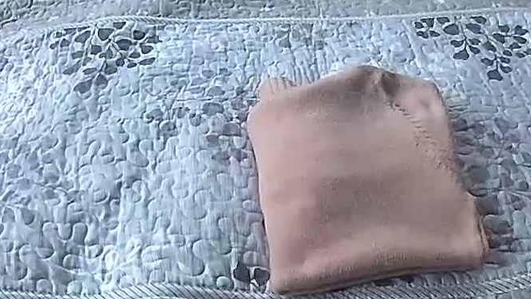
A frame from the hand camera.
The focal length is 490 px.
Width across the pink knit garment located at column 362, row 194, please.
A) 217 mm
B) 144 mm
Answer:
A
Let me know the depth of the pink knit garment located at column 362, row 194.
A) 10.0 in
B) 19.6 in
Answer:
B
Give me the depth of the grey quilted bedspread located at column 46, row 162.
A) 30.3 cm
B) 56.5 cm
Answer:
B
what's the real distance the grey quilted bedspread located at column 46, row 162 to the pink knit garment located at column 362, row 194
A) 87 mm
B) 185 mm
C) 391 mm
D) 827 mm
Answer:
C
